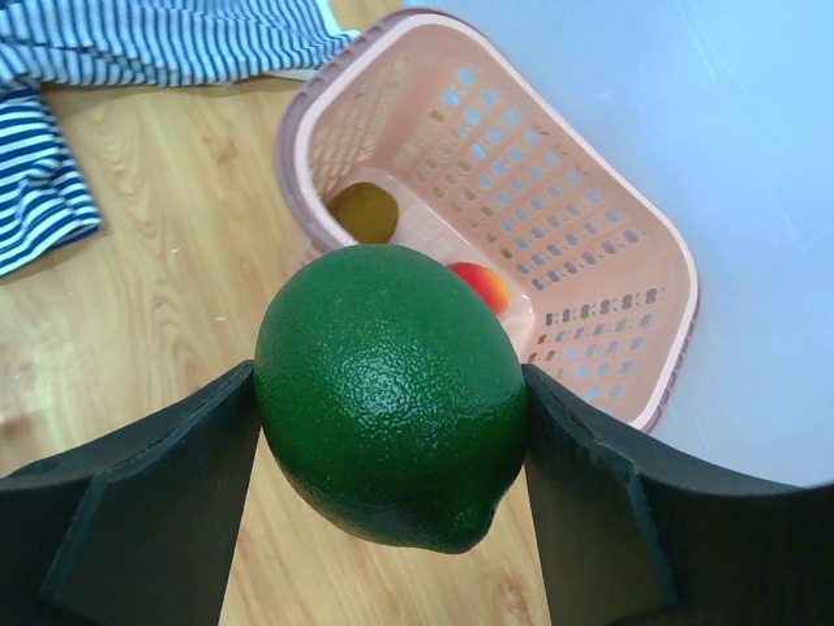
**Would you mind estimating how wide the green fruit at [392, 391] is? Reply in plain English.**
63 millimetres

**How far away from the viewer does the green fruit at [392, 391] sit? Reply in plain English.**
That's 105 millimetres.

